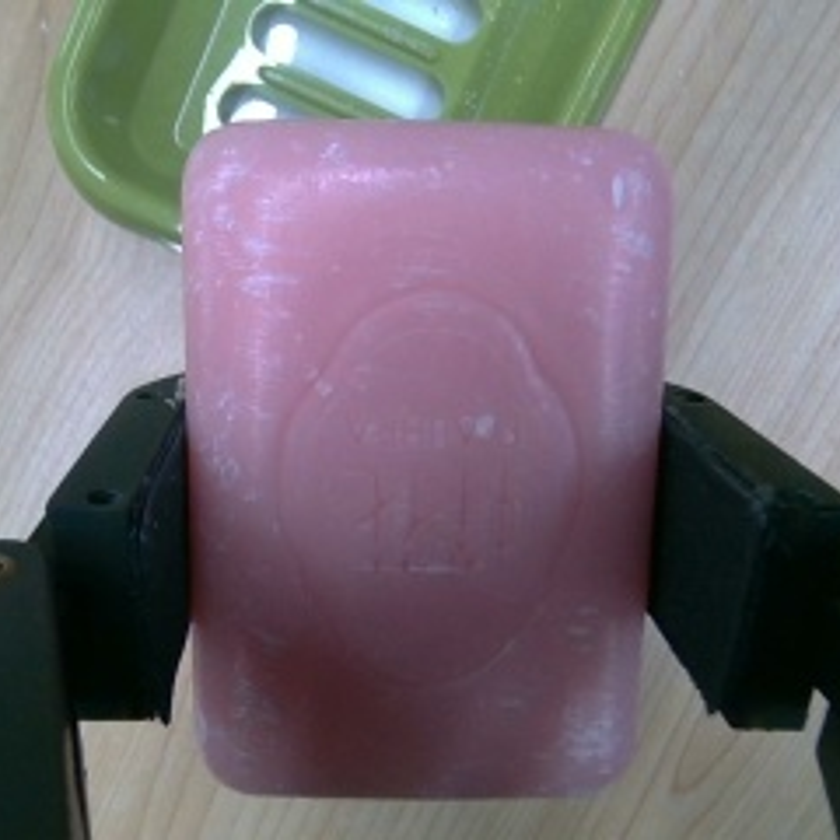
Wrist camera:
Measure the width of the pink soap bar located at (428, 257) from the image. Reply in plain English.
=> The true width of the pink soap bar located at (428, 257) is 4.8 cm.
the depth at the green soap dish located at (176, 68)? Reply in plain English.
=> From where the picture was taken, the green soap dish located at (176, 68) is about 15.4 cm away.
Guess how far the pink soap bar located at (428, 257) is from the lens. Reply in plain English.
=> The pink soap bar located at (428, 257) has a depth from the camera of 7.4 cm.
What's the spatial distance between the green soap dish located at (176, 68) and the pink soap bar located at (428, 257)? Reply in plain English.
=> The pink soap bar located at (428, 257) lies at a distance from the green soap dish located at (176, 68) of about 10.6 cm.
